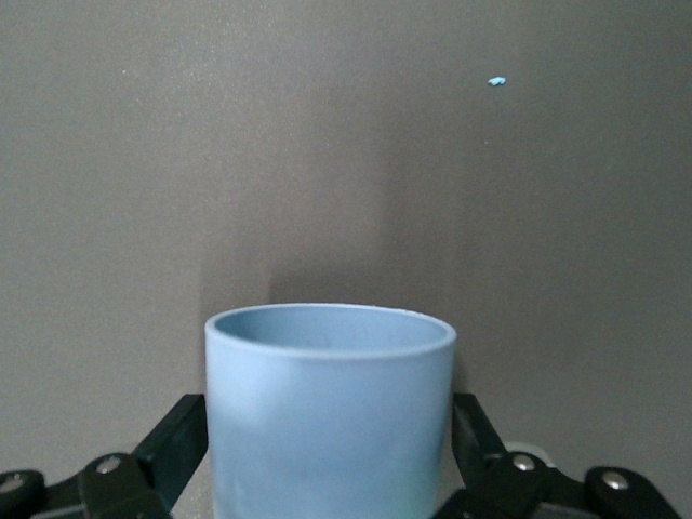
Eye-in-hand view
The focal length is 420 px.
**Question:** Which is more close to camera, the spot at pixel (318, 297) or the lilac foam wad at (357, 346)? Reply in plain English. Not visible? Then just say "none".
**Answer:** none

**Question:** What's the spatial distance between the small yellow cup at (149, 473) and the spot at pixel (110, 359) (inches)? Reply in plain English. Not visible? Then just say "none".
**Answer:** none

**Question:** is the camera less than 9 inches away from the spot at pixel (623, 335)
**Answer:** yes

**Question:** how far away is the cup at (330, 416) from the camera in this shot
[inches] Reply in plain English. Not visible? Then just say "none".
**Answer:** I'd say 4.3 inches.

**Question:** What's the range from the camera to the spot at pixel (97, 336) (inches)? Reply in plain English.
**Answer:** Roughly 6.9 inches.

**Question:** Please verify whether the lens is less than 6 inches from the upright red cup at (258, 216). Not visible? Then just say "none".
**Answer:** none

